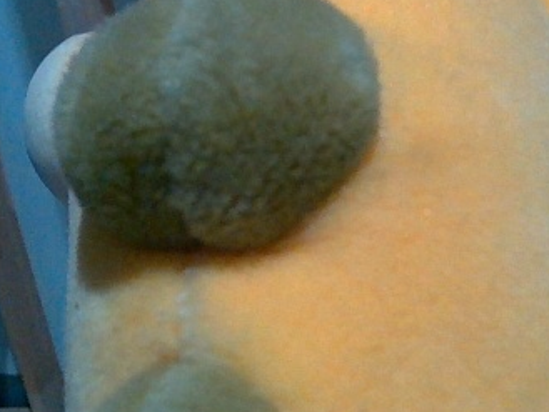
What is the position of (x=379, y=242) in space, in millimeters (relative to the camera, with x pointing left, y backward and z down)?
(-11, -66, 4)

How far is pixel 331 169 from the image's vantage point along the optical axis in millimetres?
65

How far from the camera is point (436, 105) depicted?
0.071 m

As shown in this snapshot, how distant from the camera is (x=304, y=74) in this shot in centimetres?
6.2

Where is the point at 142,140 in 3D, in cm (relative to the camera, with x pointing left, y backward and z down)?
(1.2, -6.0, -0.6)

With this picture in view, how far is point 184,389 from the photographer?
62 millimetres

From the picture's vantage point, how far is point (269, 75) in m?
0.061

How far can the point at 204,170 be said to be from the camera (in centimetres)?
6.0

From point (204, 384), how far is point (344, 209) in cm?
2.2

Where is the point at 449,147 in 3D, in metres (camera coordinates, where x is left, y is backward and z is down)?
(-0.018, -0.070, -0.006)

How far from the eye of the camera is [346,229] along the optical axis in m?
0.067

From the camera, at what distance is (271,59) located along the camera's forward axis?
0.201 ft

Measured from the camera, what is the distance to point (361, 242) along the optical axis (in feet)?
0.217
